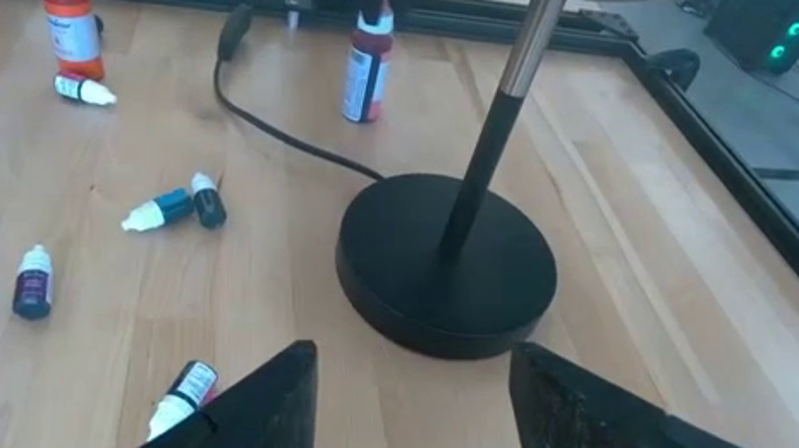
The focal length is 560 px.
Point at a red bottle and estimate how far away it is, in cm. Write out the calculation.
Pixel: (372, 40)
Edges: (360, 120), (375, 25)
Size in pixels = √((375 − 360)² + (120 − 25)²) = 96 px
True size ≈ 7.9 cm
Depth = focal length × true size / size in pixels = 560 × 7.9 / 96 = 46.1 cm
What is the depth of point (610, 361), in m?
0.370
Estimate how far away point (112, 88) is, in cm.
47.2
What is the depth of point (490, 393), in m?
0.336
